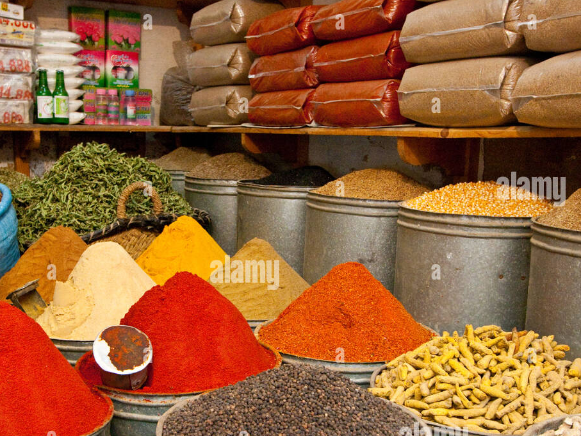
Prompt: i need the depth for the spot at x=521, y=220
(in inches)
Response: 78 in.

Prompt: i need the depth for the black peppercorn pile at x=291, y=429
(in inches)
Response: 58 in.

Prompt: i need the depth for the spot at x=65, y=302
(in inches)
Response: 79 in.

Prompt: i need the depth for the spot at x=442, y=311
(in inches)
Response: 81 in.

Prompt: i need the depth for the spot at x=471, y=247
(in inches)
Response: 79 in.

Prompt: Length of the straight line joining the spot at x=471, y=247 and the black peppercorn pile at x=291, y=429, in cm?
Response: 72 cm.

